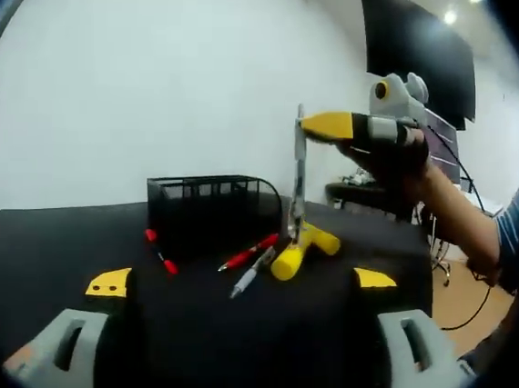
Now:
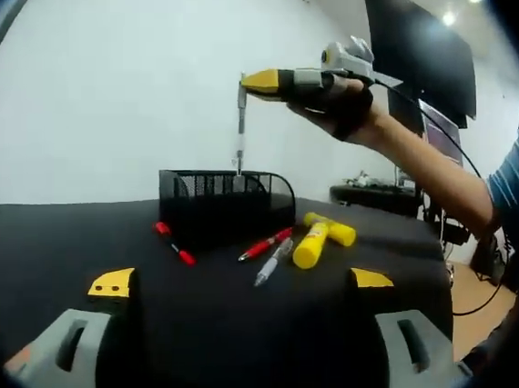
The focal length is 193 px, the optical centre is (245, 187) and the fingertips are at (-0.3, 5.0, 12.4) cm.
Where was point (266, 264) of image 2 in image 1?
[244, 276]
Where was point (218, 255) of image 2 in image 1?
[202, 264]
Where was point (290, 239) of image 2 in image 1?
[272, 248]
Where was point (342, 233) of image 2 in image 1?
[327, 242]
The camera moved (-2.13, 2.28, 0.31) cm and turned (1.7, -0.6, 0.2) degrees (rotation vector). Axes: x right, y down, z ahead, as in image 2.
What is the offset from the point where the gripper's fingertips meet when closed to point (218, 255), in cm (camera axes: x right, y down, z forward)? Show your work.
In image 1: (202, 264)
Lens distortion: too large to triangulate
Depth by eye ≈ 22.8 cm
Right of the camera ≈ -3.3 cm
Down from the camera ≈ 8.5 cm
From the fingertips = (right, down, depth) - fingertips = (-3.3, 8.5, 22.8) - (-0.3, 5.0, 12.4) = (-3.0, 3.5, 10.4) cm
Would the fingertips close on that exact spot? no
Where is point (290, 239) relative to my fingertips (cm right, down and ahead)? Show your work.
In image 1: (272, 248)
Lens distortion: small
Corrected for the turn = (272, 248) rotated by (-1.7, 0.6, -0.2) degrees = (275, 254)
Parallax in x = 275 - 290 = -15 px
Pixels from centre = 275 - 245 = 30 px
Depth = (focal length × move right - pixels from centre × move ahead) / parallax = (193 × (-2.13) - 30 × 0.31) / (-15) = (-411.09 - 9.3) / (-15) = -420.39 / (-15) = 28.0 cm
Right of the camera ≈ 6.8 cm
Down from the camera ≈ 7.9 cm
From the fingertips = (right, down, depth) - fingertips = (6.8, 7.9, 28.0) - (-0.3, 5.0, 12.4) = (7.1, 2.9, 15.6) cm
Would the fingertips close on that exact spot? no
